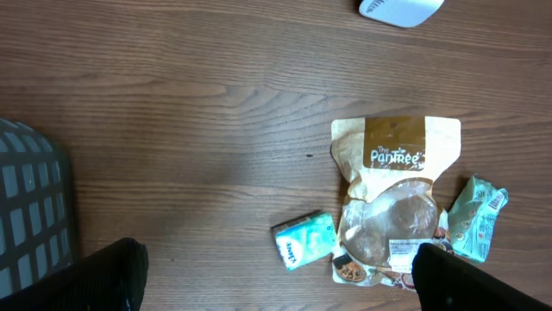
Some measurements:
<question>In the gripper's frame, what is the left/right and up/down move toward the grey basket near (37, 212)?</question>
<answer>left by 20.5 cm, down by 7.5 cm</answer>
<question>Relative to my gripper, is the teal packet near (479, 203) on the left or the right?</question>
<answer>right</answer>
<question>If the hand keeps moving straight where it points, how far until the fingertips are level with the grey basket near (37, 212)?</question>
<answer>12.0 cm</answer>
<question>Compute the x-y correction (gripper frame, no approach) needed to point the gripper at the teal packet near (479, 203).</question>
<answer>right by 28.7 cm, down by 16.1 cm</answer>
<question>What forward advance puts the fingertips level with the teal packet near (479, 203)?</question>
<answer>25.4 cm</answer>
